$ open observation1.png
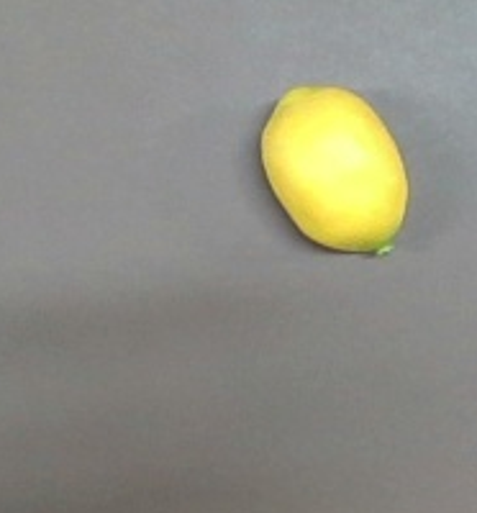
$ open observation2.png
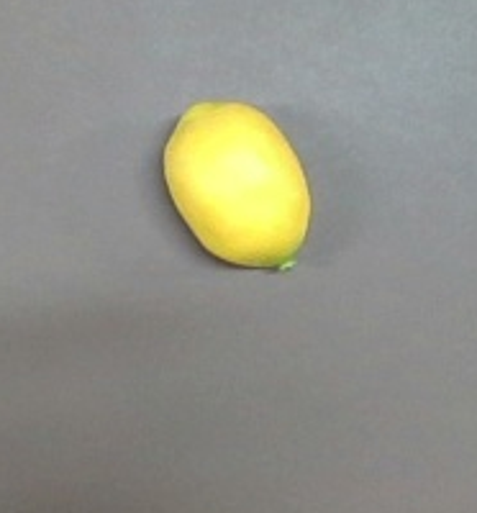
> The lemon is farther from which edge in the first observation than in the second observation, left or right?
left
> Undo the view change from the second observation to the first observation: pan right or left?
right
